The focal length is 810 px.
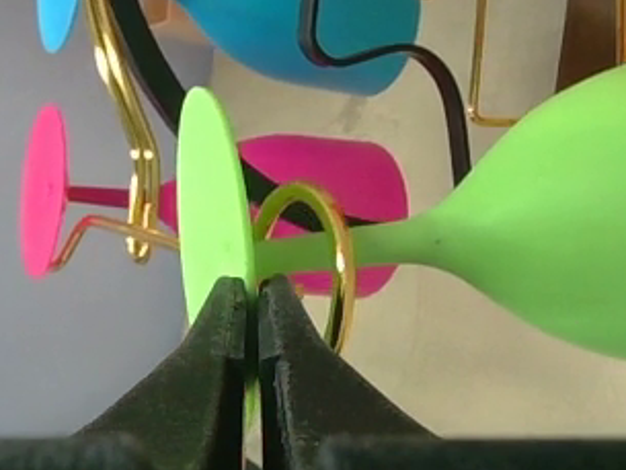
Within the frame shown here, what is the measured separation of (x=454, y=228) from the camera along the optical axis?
0.603 ft

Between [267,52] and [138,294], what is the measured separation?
21.95 inches

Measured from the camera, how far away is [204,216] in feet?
0.550

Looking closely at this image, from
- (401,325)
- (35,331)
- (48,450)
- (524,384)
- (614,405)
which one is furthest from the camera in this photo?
(35,331)

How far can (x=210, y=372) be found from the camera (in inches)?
3.81

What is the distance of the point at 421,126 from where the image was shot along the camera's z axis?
0.548 metres

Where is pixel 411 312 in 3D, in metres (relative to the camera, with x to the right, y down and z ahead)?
(0.064, 0.051, 0.542)

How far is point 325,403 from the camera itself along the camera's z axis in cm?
8.8

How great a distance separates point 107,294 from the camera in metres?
0.866

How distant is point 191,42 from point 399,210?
531 mm

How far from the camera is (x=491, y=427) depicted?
473 millimetres

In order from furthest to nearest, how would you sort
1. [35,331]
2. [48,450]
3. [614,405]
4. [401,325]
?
[35,331], [401,325], [614,405], [48,450]

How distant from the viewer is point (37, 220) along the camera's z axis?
1.115ft

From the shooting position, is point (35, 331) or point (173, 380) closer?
point (173, 380)

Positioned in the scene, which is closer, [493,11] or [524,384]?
[524,384]

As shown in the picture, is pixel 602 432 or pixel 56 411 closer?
pixel 602 432

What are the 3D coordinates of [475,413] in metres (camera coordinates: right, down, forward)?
(0.095, 0.105, 0.486)

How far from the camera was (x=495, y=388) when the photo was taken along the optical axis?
472mm

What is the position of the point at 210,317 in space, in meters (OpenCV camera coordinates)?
(-0.015, 0.012, 0.119)

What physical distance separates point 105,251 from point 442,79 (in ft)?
2.022

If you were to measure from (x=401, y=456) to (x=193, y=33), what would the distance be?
0.788 metres

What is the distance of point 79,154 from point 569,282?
2.393 feet

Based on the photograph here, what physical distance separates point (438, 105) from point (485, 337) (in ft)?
0.510
